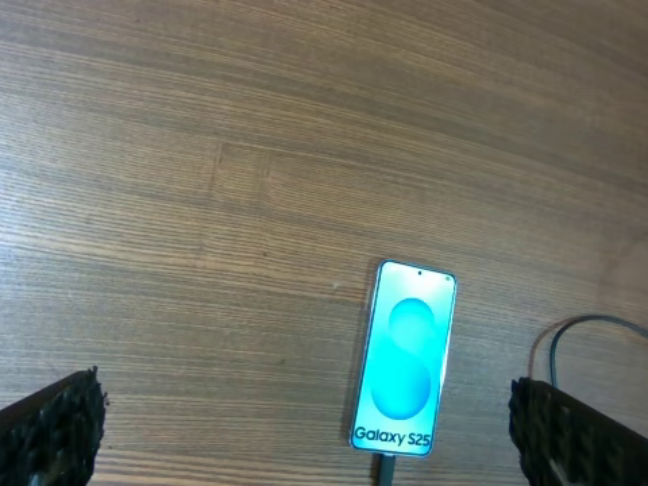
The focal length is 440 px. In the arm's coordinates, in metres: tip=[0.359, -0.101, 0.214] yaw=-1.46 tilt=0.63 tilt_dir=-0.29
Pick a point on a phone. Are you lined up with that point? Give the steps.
Phone: pixel (405, 357)
Going straight down, the gripper lands at: (226, 327)
Offset right in the picture ≈ 0.138 m
Offset up in the picture ≈ -0.023 m
Picture right, in the arm's axes = (cos(yaw), sin(yaw)) = (cos(-1.46), sin(-1.46)) = (0.111, -0.994)
Picture up, in the arm's axes = (-sin(yaw), cos(yaw)) = (0.994, 0.111)
Move = offset right * picture right + offset up * picture up = 0.138 * (0.111, -0.994) + (-0.023) * (0.994, 0.111) = (-0.008, -0.140) m
Target = tip + move = (0.359, -0.101) + (-0.008, -0.140) = (0.351, -0.241) m
Length of the move = sqrt((-0.008)^2 + (-0.140)^2) = 0.140 m
Lined up (within 0.02 m)? 0.140 >= 0.02, so no
